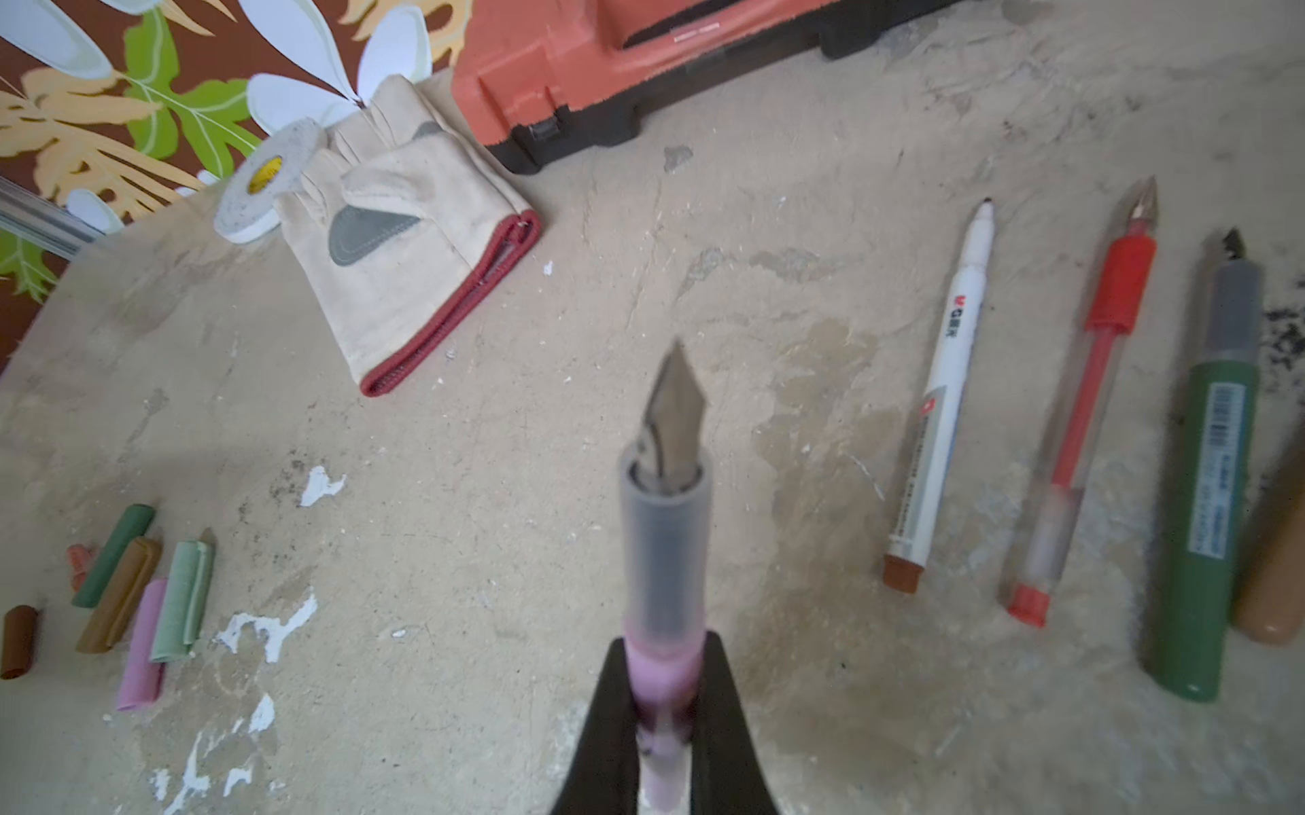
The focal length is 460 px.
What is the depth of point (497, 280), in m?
0.248
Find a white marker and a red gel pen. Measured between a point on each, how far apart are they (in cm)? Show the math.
White marker: at (943, 396), depth: about 14.2 cm
Red gel pen: at (1088, 424), depth: about 13.0 cm
Offset across the image: about 3.5 cm
Depth offset = 14.2 - 13.0 = 1.2 cm
Distance = sqrt(offset across the image^2 + depth offset^2) = sqrt(3.5^2 + 1.2^2) = 3.7 cm
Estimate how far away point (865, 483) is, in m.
0.149
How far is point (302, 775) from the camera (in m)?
0.186
